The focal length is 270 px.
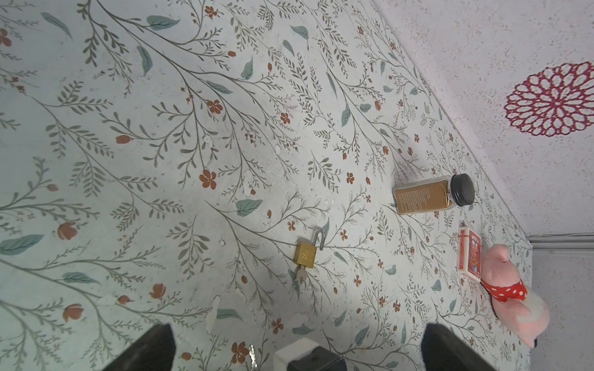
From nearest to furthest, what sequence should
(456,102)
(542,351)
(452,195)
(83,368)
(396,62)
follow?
1. (83,368)
2. (452,195)
3. (396,62)
4. (456,102)
5. (542,351)

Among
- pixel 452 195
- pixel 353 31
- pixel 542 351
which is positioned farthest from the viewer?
pixel 542 351

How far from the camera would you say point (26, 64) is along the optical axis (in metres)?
0.21

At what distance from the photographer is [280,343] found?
0.29 metres

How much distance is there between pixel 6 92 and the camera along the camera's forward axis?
7.78 inches

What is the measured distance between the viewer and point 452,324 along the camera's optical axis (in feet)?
1.60

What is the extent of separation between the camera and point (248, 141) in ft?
1.00

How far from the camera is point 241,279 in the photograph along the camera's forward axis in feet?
0.90

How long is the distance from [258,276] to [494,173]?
2.422 ft

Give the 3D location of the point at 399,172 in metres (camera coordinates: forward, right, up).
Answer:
(0.467, 0.180, 0.022)

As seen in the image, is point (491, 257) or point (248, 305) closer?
point (248, 305)

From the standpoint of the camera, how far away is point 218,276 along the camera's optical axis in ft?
0.86

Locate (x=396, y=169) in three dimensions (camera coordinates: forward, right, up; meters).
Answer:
(0.463, 0.173, 0.026)

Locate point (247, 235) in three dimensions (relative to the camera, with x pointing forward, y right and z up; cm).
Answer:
(28.7, -5.4, -5.1)

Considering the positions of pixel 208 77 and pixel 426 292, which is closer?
pixel 208 77

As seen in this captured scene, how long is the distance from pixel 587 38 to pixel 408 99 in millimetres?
298

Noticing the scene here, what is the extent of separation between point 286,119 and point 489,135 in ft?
1.93

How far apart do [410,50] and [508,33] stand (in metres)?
0.17

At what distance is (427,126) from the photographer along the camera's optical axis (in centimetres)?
54.8

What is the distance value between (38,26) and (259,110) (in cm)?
19.6

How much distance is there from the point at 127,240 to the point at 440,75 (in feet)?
2.17

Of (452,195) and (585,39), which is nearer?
(452,195)

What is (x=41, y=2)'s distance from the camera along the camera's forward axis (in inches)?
8.59
